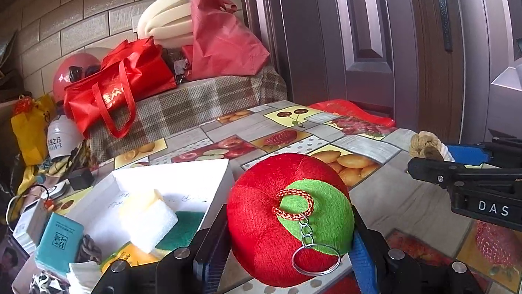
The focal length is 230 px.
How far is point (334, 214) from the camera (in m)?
0.09
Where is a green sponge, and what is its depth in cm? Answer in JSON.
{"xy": [182, 227], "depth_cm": 20.2}
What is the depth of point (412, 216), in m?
0.21
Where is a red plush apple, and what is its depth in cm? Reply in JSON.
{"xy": [269, 221], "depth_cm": 8.6}
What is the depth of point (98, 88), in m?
0.51
